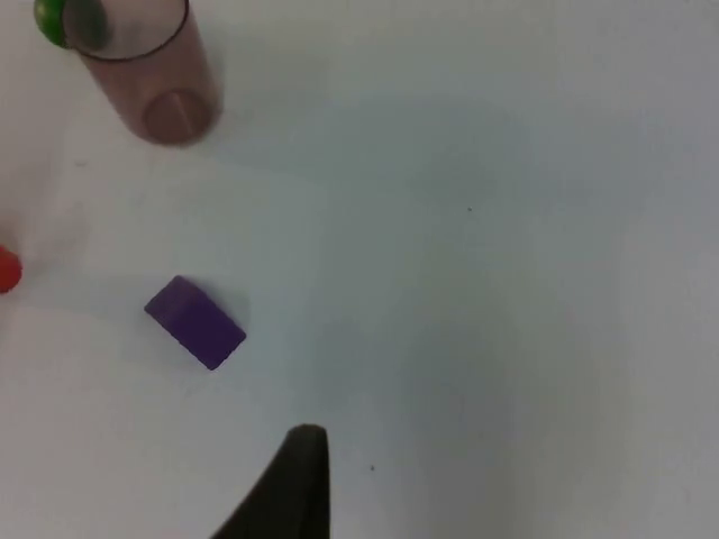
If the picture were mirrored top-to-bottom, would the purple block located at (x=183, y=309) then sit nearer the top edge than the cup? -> yes
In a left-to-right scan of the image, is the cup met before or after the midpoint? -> before
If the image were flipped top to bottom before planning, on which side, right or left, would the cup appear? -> left
